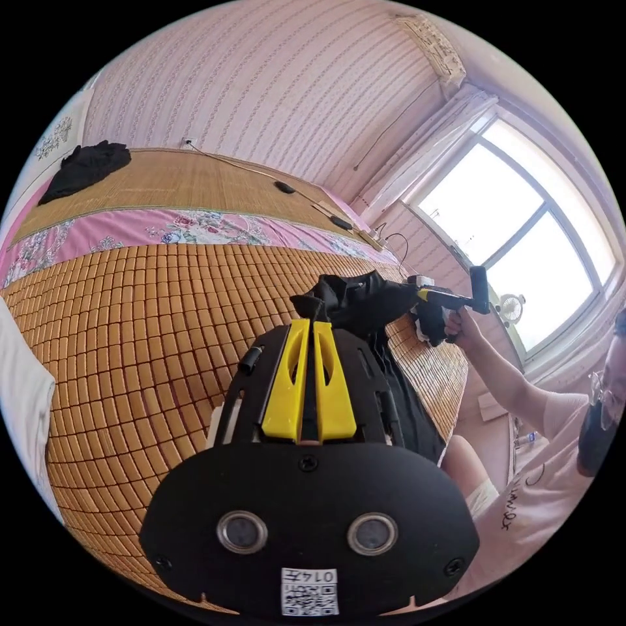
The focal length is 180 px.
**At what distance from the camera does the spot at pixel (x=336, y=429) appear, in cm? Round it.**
About 6 cm from the camera.

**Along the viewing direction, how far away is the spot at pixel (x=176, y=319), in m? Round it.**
Roughly 0.29 m.

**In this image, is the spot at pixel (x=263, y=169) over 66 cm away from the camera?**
Yes

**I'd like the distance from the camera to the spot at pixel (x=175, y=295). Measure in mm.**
309 mm, roughly.

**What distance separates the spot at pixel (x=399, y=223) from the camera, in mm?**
The camera is 1790 mm from the spot at pixel (x=399, y=223).

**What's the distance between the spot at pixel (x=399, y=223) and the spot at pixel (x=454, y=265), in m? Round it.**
Estimated: 0.76 m.

